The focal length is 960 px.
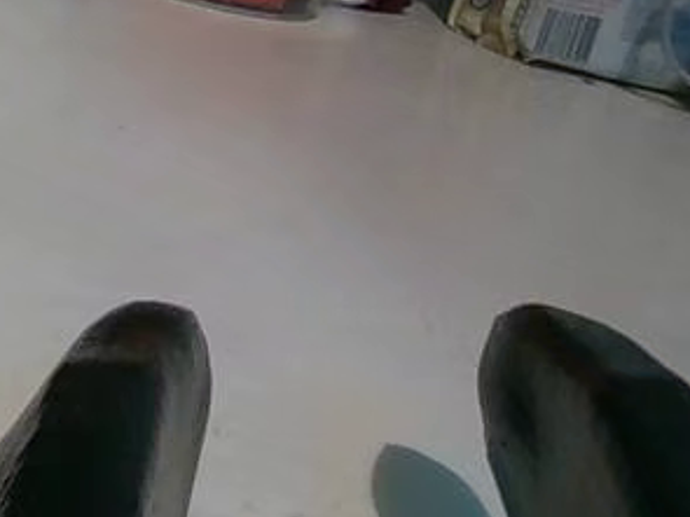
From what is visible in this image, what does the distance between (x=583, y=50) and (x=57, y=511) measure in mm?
459

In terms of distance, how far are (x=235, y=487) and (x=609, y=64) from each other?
1.387ft

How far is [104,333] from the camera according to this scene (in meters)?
0.095

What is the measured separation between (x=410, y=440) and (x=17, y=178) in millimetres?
98

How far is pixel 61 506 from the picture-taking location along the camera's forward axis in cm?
6.7

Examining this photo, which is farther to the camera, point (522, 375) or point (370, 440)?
point (370, 440)

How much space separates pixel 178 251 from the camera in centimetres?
17.6

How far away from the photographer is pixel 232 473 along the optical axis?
12.0 cm

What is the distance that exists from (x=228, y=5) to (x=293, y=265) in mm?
256

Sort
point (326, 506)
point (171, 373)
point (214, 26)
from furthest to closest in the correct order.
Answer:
point (214, 26), point (326, 506), point (171, 373)

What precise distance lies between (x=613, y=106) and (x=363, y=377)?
332mm

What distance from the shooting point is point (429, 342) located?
16.9 centimetres

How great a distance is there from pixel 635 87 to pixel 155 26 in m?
0.275

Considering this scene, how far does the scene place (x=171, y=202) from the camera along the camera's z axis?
19.6 centimetres

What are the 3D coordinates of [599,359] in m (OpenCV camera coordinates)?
(0.023, 0.009, 0.087)

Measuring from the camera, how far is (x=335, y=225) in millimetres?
211

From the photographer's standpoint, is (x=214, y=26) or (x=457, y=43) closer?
(x=214, y=26)

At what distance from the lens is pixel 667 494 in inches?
2.74

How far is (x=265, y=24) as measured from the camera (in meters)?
0.408

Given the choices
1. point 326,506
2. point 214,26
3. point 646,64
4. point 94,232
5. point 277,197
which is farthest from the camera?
point 646,64

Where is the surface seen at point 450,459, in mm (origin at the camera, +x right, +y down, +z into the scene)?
(15, 29, 137)

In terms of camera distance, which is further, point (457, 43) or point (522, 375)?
point (457, 43)

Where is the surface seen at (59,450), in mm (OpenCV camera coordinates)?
(-23, 15, 74)
